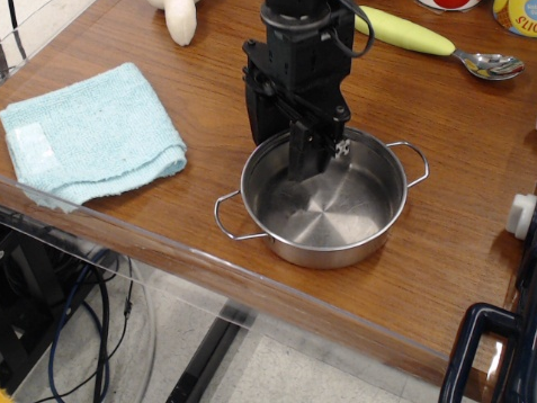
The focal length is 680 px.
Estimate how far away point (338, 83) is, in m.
0.408
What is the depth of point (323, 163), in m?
0.437
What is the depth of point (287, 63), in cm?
39.5
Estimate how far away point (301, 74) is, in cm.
40.0
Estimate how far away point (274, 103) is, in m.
0.438
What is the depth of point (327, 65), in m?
0.409
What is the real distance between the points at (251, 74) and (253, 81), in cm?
0.8
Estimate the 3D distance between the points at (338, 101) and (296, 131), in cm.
3.2
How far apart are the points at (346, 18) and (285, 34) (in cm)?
3.9
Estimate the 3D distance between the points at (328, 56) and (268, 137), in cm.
8.4
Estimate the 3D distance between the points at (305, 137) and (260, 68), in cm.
6.6
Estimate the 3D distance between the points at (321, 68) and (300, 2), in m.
0.048
